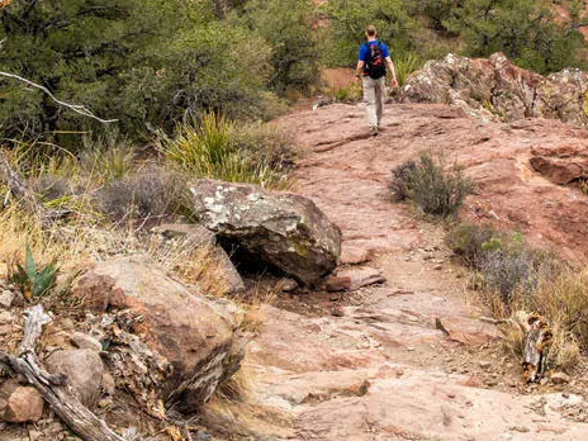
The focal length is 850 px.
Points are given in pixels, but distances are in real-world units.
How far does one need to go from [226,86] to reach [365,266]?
4.49 m

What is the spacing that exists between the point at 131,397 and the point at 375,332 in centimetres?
367

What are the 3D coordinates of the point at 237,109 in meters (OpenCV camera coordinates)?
(-0.80, -1.67, 12.88)

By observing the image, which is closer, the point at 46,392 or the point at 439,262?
the point at 46,392

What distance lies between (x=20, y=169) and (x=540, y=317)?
4.85m

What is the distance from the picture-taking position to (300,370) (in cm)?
659

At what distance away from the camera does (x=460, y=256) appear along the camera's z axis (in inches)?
367

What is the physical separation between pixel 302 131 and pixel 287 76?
12.5 ft

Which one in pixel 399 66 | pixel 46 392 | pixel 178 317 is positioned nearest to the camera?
pixel 46 392

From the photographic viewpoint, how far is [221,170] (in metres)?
10.6

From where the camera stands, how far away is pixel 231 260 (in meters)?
8.29

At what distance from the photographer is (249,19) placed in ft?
57.8

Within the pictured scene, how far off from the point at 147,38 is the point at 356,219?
444 centimetres

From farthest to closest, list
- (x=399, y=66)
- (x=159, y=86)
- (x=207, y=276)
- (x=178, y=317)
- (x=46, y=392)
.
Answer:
(x=399, y=66)
(x=159, y=86)
(x=207, y=276)
(x=178, y=317)
(x=46, y=392)

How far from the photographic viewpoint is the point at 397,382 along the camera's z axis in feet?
21.4

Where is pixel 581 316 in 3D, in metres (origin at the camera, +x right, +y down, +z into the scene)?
(2.48, 0.84, 7.22)

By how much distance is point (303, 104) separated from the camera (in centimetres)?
1603

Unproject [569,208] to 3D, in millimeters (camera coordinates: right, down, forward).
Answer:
(3335, -127, 9987)

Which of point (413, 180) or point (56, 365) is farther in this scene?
point (413, 180)

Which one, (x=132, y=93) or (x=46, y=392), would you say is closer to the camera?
(x=46, y=392)

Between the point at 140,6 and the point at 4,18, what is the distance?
178 centimetres

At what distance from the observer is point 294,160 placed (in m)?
12.0

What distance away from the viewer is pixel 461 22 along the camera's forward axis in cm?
2095
